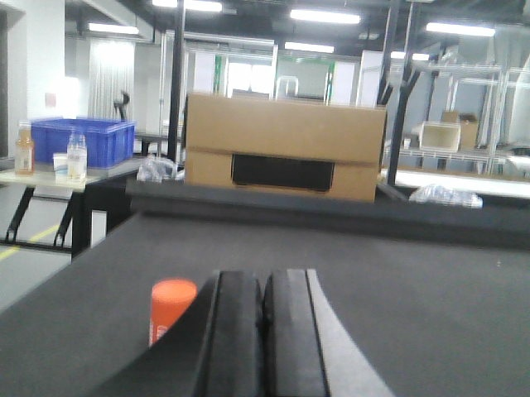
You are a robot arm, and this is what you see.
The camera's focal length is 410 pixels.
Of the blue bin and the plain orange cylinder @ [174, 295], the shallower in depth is the plain orange cylinder.
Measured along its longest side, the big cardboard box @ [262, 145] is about 0.447 m.
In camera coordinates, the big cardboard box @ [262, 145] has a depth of 0.936 m.
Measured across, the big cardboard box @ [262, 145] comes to 0.205 m.
